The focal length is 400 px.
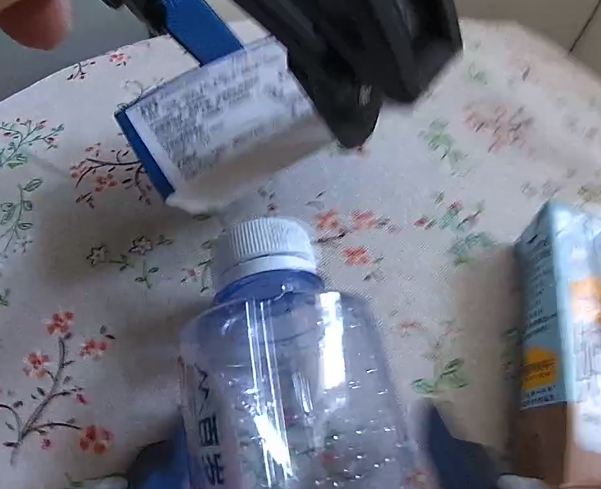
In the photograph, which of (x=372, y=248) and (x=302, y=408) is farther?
(x=372, y=248)

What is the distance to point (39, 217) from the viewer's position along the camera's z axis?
150mm

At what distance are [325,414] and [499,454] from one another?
0.086 m

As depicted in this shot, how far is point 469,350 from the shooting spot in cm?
14.0

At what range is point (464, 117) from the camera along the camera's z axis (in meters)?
0.222

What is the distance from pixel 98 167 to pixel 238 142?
9.2cm

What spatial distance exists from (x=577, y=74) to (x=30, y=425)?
498 millimetres

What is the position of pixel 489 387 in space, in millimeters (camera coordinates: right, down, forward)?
(73, 53, 133)

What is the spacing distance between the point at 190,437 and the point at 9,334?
9.6 centimetres

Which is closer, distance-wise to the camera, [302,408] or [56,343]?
[302,408]

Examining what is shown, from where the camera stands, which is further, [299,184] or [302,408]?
[299,184]

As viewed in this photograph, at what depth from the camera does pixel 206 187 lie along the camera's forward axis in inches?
4.55

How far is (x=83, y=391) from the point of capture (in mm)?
114

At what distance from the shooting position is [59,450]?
0.101 metres

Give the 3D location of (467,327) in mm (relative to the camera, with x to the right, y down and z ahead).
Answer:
(67, 32, 146)

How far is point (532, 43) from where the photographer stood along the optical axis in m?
0.342

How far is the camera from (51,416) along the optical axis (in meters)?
0.107
